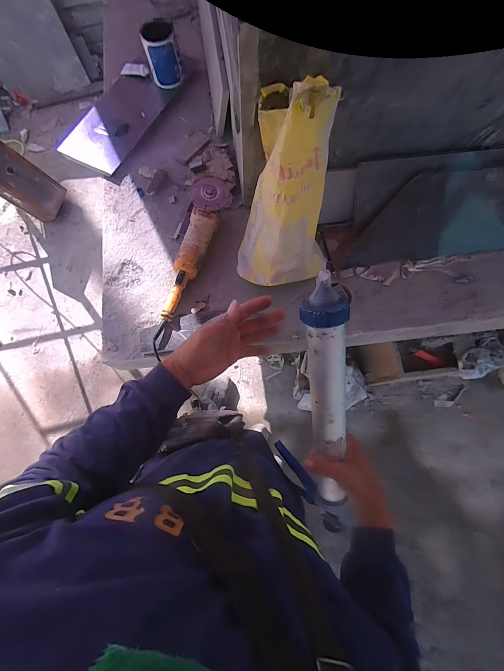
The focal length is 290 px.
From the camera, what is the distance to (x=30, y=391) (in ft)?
4.74

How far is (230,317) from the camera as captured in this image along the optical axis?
1.292ft

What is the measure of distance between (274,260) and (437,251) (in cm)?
49.7

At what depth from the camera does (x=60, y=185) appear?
1.68 metres

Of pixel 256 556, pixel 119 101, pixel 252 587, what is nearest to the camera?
pixel 252 587

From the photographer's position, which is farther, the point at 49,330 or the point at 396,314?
the point at 49,330

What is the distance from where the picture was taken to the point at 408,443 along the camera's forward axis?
1.40m

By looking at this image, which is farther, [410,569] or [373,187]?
[410,569]

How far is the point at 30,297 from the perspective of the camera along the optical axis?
5.077ft

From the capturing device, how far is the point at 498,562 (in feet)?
4.26

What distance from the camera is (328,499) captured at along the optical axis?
1.749 ft

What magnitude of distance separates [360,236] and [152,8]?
118.3 cm

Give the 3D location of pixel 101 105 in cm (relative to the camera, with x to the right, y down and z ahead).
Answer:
(-47.9, -72.9, 91.3)

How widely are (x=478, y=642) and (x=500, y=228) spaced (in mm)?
1788

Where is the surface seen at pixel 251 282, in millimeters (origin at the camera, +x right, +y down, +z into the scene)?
(-1, -135, 736)

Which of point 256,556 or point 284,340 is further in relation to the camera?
point 284,340

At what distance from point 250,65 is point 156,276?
491 millimetres

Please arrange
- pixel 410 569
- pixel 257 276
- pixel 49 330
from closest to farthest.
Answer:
pixel 257 276 < pixel 410 569 < pixel 49 330

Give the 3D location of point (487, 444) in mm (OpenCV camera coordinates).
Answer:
(1124, 523, 1375)

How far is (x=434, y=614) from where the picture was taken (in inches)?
50.40

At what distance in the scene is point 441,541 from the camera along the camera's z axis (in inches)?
51.24

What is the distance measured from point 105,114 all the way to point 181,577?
3.889 feet

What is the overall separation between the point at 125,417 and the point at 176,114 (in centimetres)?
97.9
